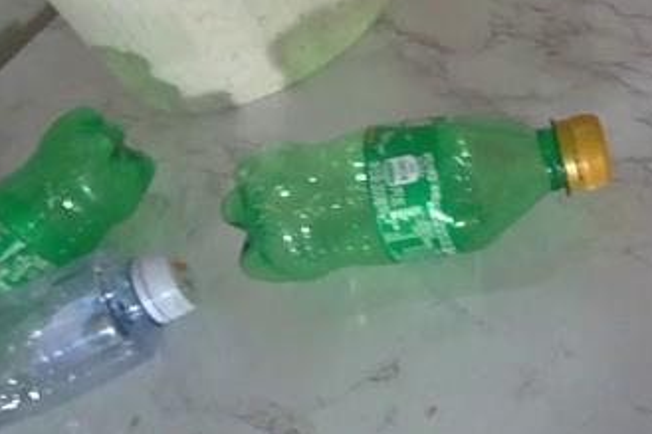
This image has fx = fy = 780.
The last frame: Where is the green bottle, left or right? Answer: right
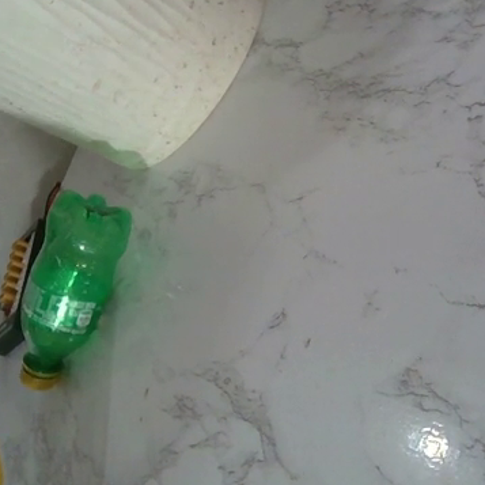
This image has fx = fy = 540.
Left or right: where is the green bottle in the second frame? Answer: left
